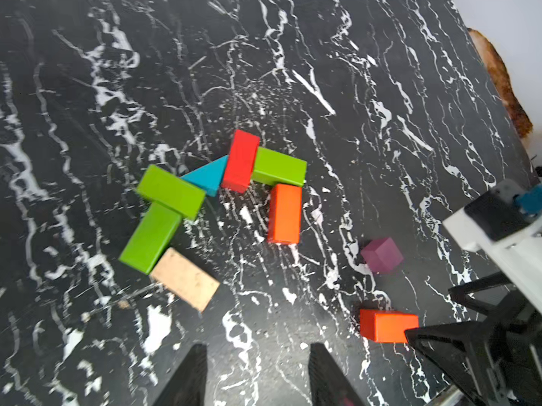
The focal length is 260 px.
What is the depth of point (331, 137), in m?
0.342
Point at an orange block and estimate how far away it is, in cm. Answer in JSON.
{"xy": [383, 325], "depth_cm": 28.1}
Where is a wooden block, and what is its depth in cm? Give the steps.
Location: (177, 272)
Edge pixels: (159, 260), (210, 298)
Size in pixels = √((210 − 159)² + (298 − 260)²) = 64 px
True size ≈ 5.8 cm
Distance from the camera = focal length × true size / size in pixels = 260 × 5.8 / 64 = 23.6 cm
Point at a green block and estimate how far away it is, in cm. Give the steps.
Location: (162, 186)
Edge pixels: (142, 177), (200, 207)
Size in pixels = √((200 − 142)² + (207 − 177)²) = 65 px
True size ≈ 6.0 cm
Distance from the camera = focal length × true size / size in pixels = 260 × 6.0 / 65 = 24.0 cm
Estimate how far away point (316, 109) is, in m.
0.345
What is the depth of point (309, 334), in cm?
28.9
